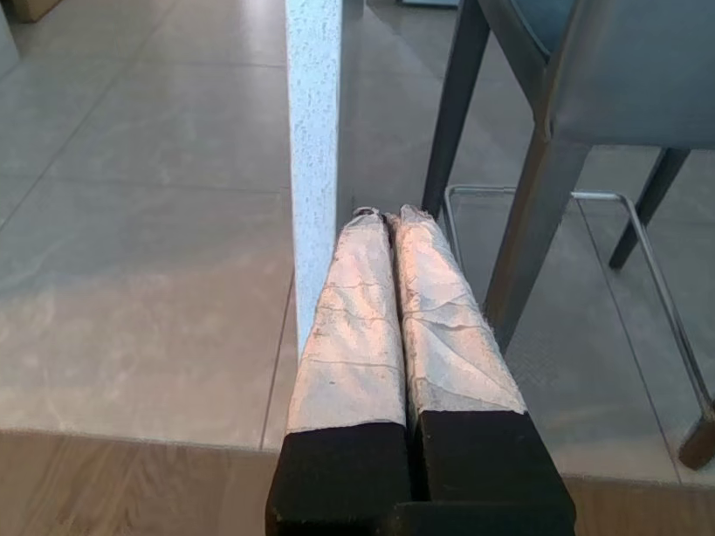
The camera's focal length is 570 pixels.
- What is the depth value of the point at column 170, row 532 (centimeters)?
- 75.0 cm.
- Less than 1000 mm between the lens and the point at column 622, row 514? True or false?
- True.
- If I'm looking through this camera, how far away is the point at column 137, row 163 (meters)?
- 1.336 m.
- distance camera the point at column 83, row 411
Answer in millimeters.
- 865 mm.
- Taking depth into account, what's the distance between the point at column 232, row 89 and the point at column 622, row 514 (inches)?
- 54.3 in.
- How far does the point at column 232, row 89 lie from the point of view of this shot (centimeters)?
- 160.6 cm.
